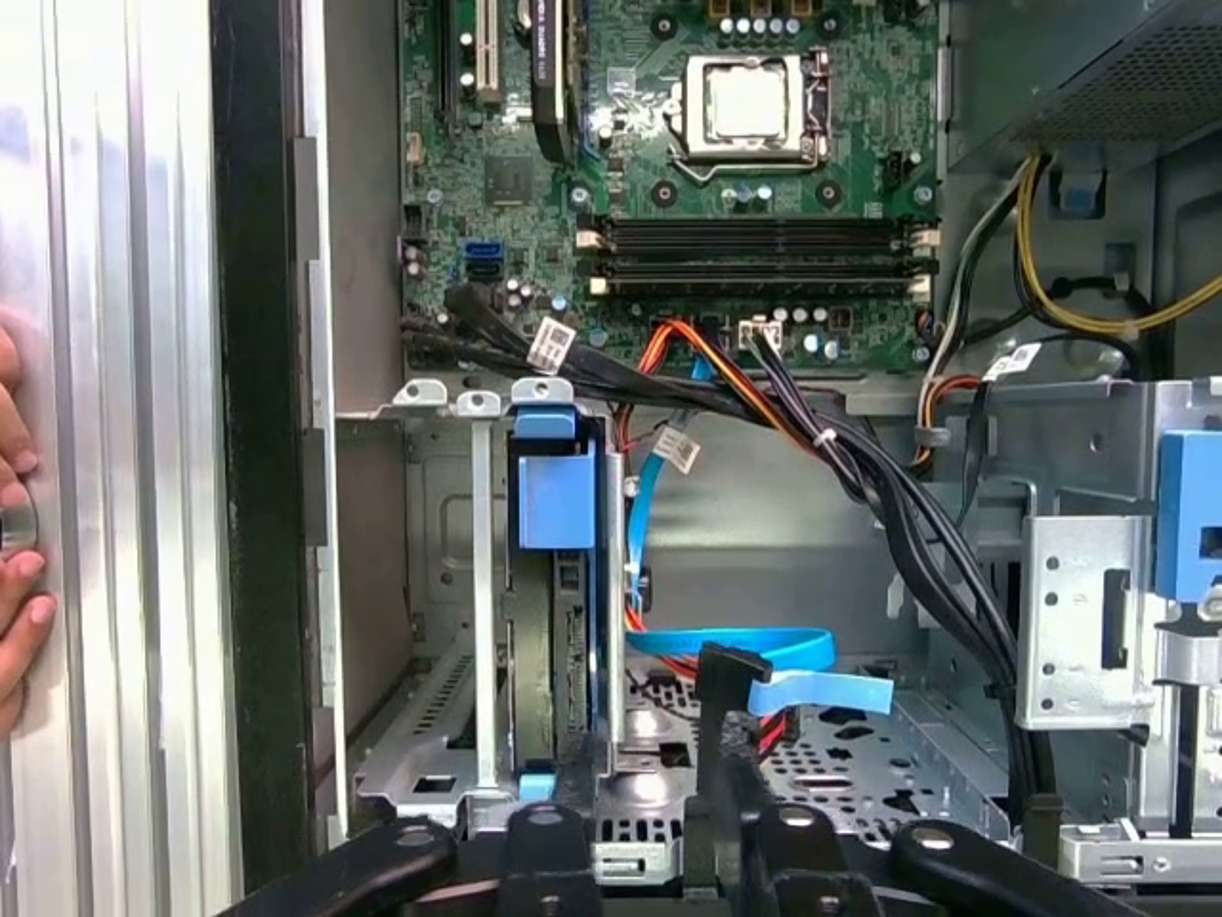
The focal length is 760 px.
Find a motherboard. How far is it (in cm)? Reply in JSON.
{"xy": [625, 163], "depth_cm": 34.2}
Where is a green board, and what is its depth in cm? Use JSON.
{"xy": [482, 182], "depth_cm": 34.3}
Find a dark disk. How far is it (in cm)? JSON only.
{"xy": [663, 191], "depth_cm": 34.2}
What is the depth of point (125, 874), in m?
0.384
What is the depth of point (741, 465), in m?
0.370
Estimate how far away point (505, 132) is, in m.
0.341
